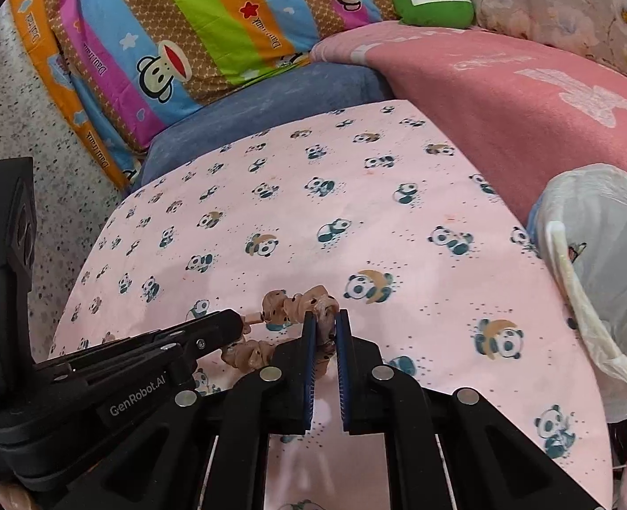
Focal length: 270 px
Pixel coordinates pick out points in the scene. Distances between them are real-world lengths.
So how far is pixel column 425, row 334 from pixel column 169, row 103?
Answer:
It comes to 100.9 cm.
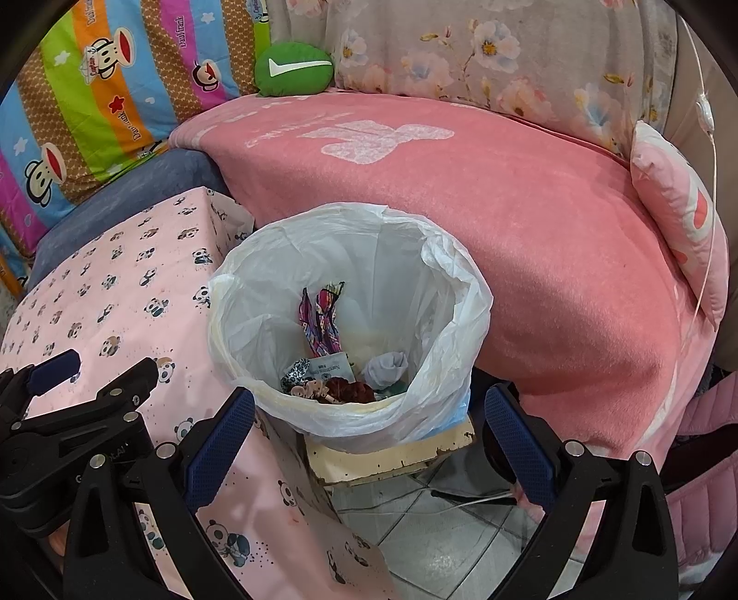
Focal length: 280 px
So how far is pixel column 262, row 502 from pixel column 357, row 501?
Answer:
It comes to 74.1 cm.
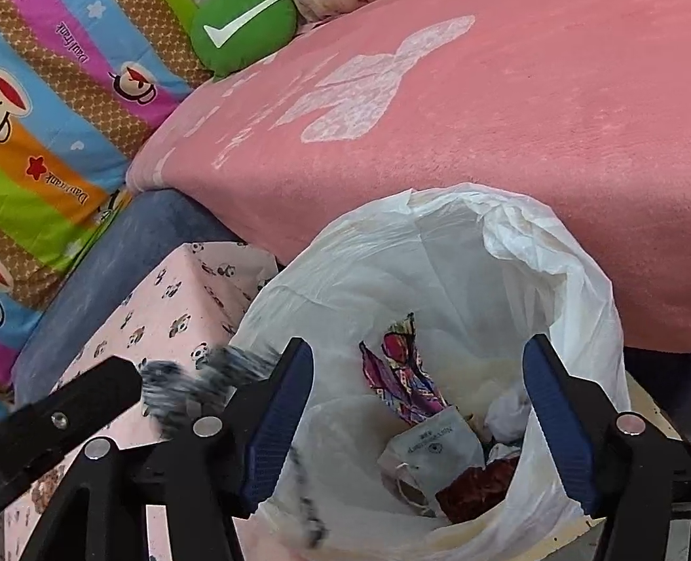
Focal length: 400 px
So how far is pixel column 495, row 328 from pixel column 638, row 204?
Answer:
It comes to 19.3 cm.
